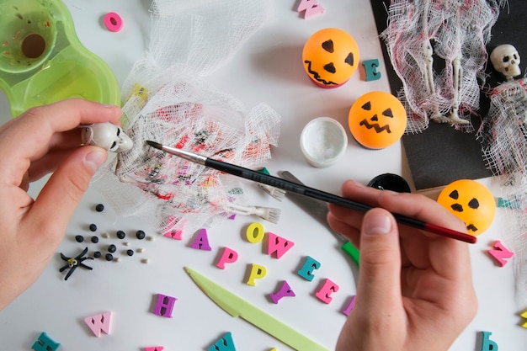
more distant of the spot at pixel (371,272) / the white jar lid at pixel (323,141): The white jar lid at pixel (323,141)
more distant of the small white skull figurine at pixel (106,137) / the orange painted egg with jack-o-lantern face at pixel (330,57): The orange painted egg with jack-o-lantern face
distance between the white jar lid at pixel (323,141) and the orange painted egg with jack-o-lantern face at pixel (330,57): 0.060 m
depth to the black plastic spider at pixel (75,263): 0.487 m
